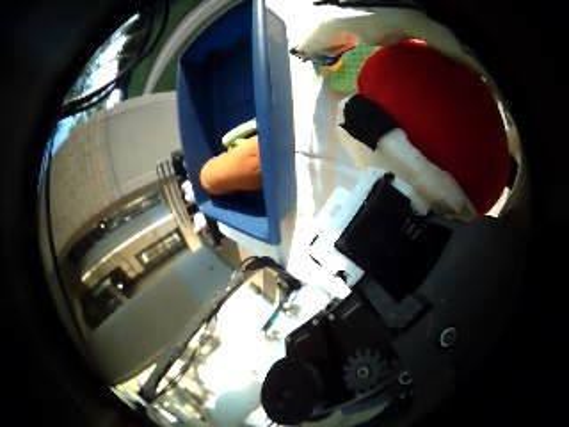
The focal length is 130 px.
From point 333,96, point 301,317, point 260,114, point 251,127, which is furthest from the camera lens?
point 301,317

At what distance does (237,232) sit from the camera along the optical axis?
0.435 metres

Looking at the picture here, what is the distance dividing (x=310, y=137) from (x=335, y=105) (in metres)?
0.059

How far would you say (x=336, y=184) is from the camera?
19.3 cm

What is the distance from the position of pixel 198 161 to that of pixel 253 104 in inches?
6.67

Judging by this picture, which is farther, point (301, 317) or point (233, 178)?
point (301, 317)

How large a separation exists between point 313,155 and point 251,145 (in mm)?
93

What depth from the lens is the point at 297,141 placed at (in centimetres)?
19.7

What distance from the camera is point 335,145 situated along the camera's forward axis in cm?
17.0

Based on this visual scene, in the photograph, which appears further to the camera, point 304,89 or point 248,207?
point 248,207

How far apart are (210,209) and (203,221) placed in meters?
0.505

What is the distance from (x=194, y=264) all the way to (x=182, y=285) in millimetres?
744

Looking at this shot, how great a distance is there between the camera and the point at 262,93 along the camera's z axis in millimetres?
99

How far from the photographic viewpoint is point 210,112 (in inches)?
9.59

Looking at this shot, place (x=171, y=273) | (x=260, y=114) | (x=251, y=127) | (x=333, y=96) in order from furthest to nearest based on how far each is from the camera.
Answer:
(x=171, y=273) → (x=251, y=127) → (x=333, y=96) → (x=260, y=114)

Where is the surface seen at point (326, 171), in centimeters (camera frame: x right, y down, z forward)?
(6.5, -5.9, 19.5)

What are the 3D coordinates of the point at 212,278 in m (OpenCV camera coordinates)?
(-1.830, 1.756, 3.001)

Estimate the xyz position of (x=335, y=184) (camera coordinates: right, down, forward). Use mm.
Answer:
(78, -40, 195)

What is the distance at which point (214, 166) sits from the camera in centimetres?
20.9

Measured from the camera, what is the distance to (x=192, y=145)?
23.9cm

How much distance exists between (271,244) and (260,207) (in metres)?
0.101

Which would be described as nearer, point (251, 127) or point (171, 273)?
point (251, 127)

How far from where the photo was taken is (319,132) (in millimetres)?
174
